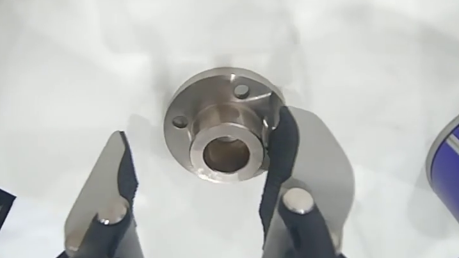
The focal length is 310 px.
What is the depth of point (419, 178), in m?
0.15
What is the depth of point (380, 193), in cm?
15.5
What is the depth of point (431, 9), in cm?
10.6
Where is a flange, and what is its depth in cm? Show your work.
Location: (220, 117)
Edge pixels: (205, 179), (235, 68)
Apparent size = √((235 - 205)² + (179 - 68)²) = 115 px
Real size ≈ 4.7 cm
Distance from the camera = focal length · real size / apparent size = 310 · 4.7 / 115 = 12.7 cm
